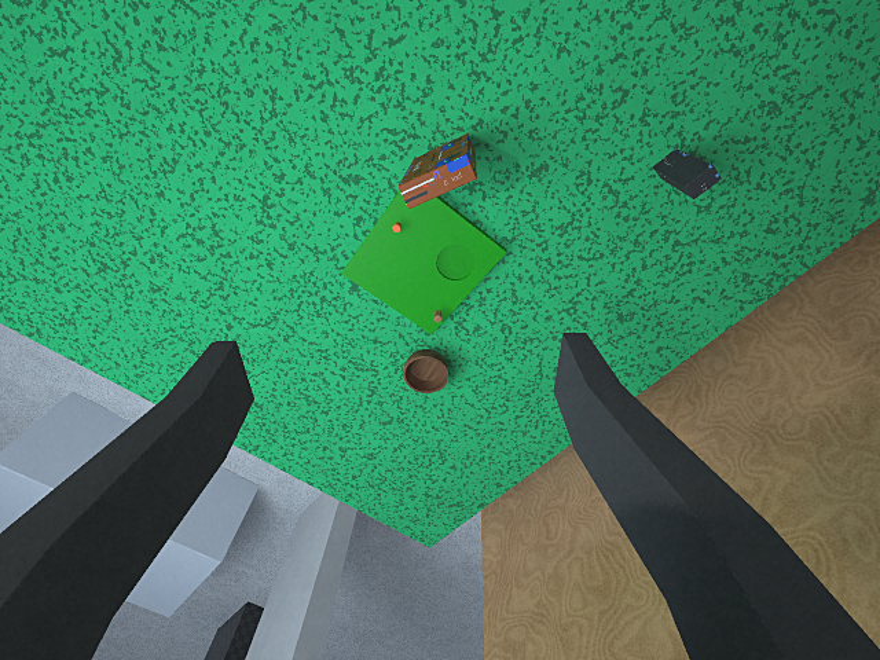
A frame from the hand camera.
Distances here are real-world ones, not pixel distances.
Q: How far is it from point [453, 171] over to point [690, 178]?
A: about 8.8 inches
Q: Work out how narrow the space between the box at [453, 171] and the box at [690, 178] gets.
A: about 7.6 inches
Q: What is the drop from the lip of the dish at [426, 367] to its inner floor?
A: about 0.8 inches
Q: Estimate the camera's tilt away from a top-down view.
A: about 31°
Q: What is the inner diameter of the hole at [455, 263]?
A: about 1.8 inches
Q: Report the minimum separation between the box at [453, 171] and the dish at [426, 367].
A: about 8.9 inches
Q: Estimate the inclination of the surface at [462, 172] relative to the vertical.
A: about 90°
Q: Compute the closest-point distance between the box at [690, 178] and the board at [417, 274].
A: about 7.0 inches
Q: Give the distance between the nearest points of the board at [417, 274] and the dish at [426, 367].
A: about 1.0 inches
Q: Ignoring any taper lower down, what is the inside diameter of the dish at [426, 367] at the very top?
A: about 2.2 inches
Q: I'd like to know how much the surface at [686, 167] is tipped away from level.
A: about 90°
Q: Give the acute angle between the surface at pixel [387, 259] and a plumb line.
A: about 90°
